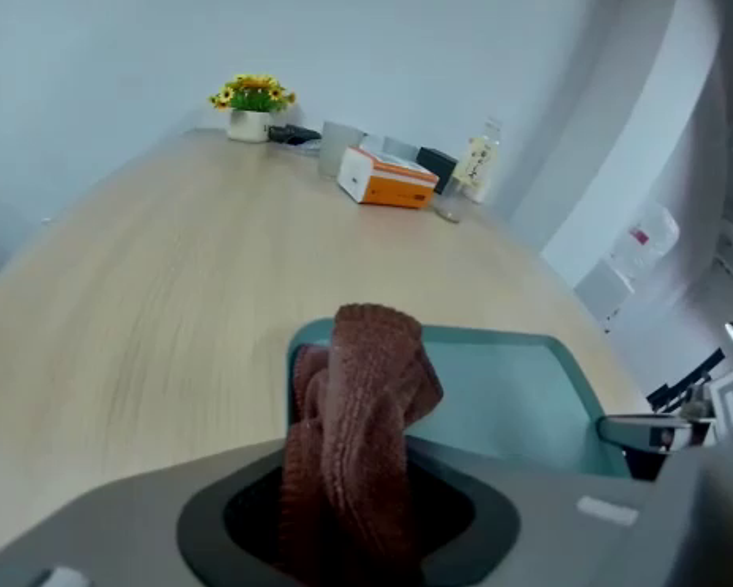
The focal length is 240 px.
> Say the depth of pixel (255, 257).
206 millimetres
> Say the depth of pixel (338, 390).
84 millimetres
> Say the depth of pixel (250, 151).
459 millimetres
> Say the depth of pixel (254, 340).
144 millimetres
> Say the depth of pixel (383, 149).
488 millimetres
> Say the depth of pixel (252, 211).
265 millimetres
